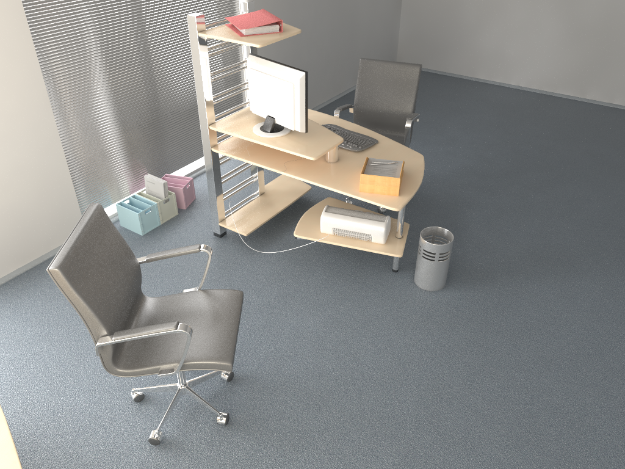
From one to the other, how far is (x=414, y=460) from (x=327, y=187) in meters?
1.53

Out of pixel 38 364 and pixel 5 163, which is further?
pixel 5 163

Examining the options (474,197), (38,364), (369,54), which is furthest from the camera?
(369,54)

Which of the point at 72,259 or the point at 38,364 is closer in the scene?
the point at 72,259

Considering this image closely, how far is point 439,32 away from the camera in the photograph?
7.00 metres

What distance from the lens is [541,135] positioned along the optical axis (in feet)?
18.3

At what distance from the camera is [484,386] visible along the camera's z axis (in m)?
2.88

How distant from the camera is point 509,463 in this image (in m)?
2.51

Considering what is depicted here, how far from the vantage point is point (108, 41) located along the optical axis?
3.76 m

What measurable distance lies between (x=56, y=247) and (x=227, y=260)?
124 cm

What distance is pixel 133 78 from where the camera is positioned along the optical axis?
4.04m

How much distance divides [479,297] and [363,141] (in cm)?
127

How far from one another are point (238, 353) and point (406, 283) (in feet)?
4.00

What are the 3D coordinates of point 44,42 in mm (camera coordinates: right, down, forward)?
(-1679, -1204, 3396)

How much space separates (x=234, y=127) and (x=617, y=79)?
15.9 feet

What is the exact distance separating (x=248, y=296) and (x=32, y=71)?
1.92 m

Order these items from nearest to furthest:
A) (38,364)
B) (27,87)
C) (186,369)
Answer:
(186,369) < (38,364) < (27,87)

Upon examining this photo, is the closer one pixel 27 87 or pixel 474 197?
pixel 27 87

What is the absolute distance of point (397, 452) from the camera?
8.37 ft

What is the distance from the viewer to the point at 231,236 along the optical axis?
4048 millimetres

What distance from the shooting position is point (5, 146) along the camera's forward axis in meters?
3.33

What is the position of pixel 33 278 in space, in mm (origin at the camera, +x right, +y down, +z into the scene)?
(-1865, 296, 3623)

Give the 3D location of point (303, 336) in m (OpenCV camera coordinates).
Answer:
(-0.06, 0.60, 3.18)
